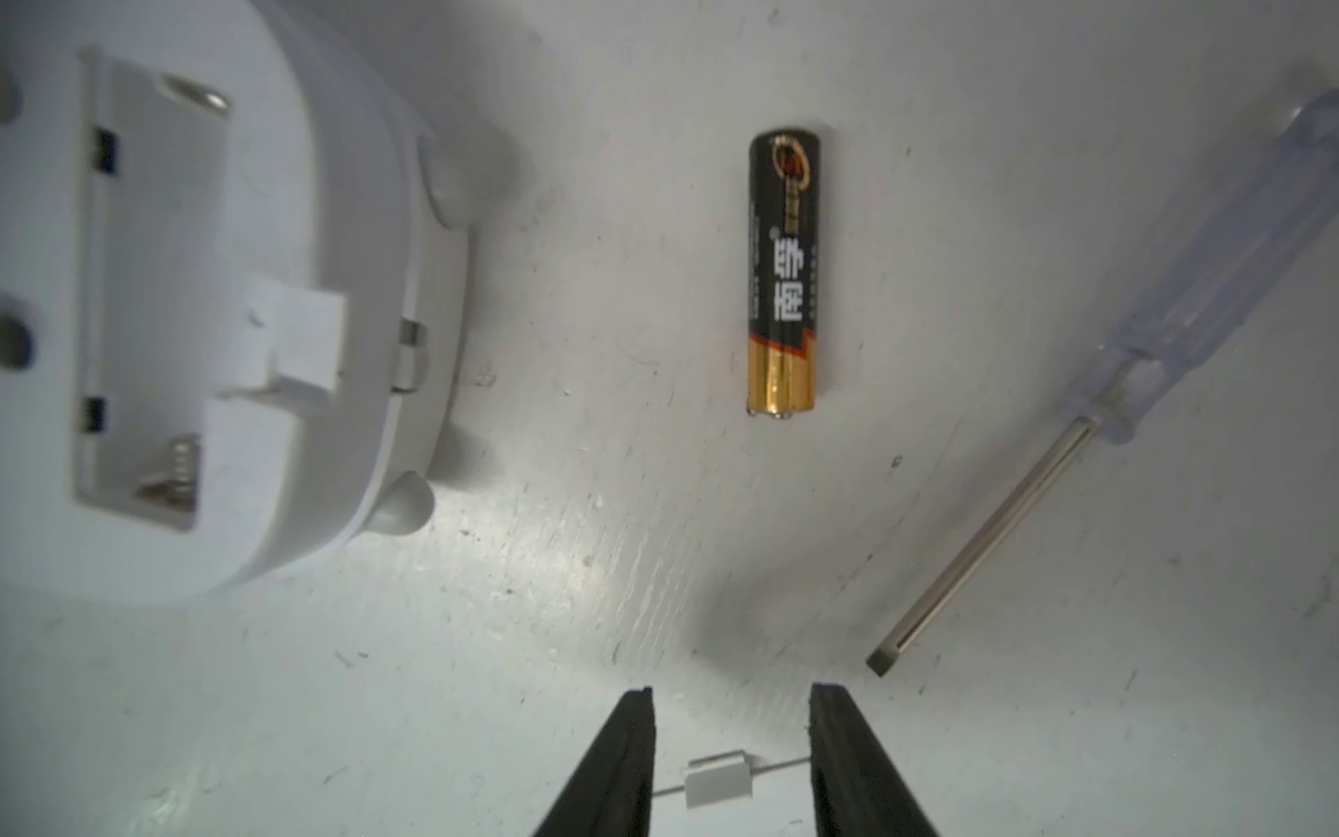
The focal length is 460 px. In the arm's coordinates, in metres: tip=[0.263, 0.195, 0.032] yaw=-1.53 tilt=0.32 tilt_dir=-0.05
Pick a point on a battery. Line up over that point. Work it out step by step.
Battery: pixel (782, 277)
Where the gripper would land: (703, 643)
Offset right in the image ≈ 0.015 m
Offset up in the image ≈ 0.079 m
Image right, in the arm's axes = (cos(yaw), sin(yaw)) = (cos(-1.53), sin(-1.53)) = (0.041, -0.999)
Image up, in the arm's axes = (-sin(yaw), cos(yaw)) = (0.999, 0.041)
Move = offset right * image right + offset up * image up = 0.015 * (0.041, -0.999) + 0.079 * (0.999, 0.041) = (0.080, -0.012) m
New position = tip + move = (0.263, 0.195) + (0.080, -0.012) = (0.343, 0.183) m
Distance to move = sqrt(0.080^2 + (-0.012)^2) = 0.081 m
Lined up before the move (within 0.02 m)? 0.081 >= 0.02, so no
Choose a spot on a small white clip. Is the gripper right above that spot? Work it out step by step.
Small white clip: pixel (713, 786)
Where the gripper would land: (703, 643)
Offset right in the image ≈ 0.003 m
Offset up in the image ≈ -0.036 m
Image right, in the arm's axes = (cos(yaw), sin(yaw)) = (cos(-1.53), sin(-1.53)) = (0.041, -0.999)
Image up, in the arm's axes = (-sin(yaw), cos(yaw)) = (0.999, 0.041)
Move = offset right * image right + offset up * image up = 0.003 * (0.041, -0.999) + (-0.036) * (0.999, 0.041) = (-0.036, -0.004) m
New position = tip + move = (0.263, 0.195) + (-0.036, -0.004) = (0.227, 0.191) m
Distance to move = sqrt((-0.036)^2 + (-0.004)^2) = 0.036 m
Lined up (within 0.02 m)? 0.036 >= 0.02, so no
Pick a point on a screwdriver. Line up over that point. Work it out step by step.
Screwdriver: pixel (1086, 434)
Where the gripper would land: (703, 643)
Offset right in the image ≈ 0.087 m
Offset up in the image ≈ 0.049 m
Image right, in the arm's axes = (cos(yaw), sin(yaw)) = (cos(-1.53), sin(-1.53)) = (0.041, -0.999)
Image up, in the arm's axes = (-sin(yaw), cos(yaw)) = (0.999, 0.041)
Move = offset right * image right + offset up * image up = 0.087 * (0.041, -0.999) + 0.049 * (0.999, 0.041) = (0.053, -0.085) m
New position = tip + move = (0.263, 0.195) + (0.053, -0.085) = (0.316, 0.110) m
Distance to move = sqrt(0.053^2 + (-0.085)^2) = 0.100 m
Lined up before the move (within 0.02 m)? 0.100 >= 0.02, so no
